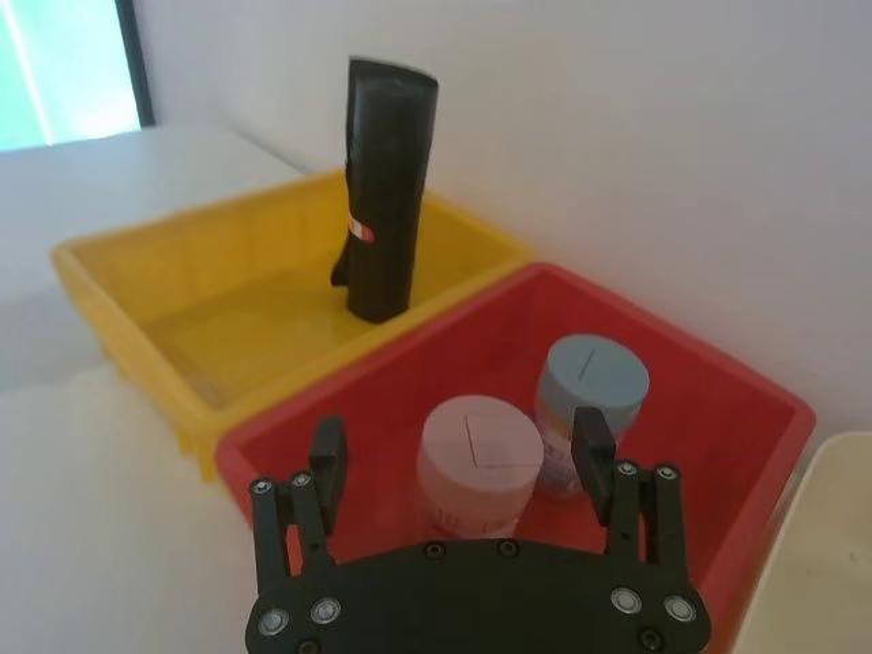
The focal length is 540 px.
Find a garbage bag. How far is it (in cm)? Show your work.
Pixel: (384, 191)
Edge pixels: (348, 189), (423, 195)
Size in pixels = sqrt((423 - 348)^2 + (195 - 189)^2) = 75 px
True size: about 4.5 cm
Distance from the camera = focal length * true size / size in pixels = 540 * 4.5 / 75 = 32.4 cm
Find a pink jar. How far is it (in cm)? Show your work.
Pixel: (477, 457)
Edge pixels: (418, 455), (536, 479)
Size in pixels = sqrt((536 - 418)^2 + (479 - 455)^2) = 120 px
True size: about 4.5 cm
Distance from the camera = focal length * true size / size in pixels = 540 * 4.5 / 120 = 20.2 cm
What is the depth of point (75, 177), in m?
0.496
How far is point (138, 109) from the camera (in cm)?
77.7
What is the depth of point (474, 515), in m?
0.201
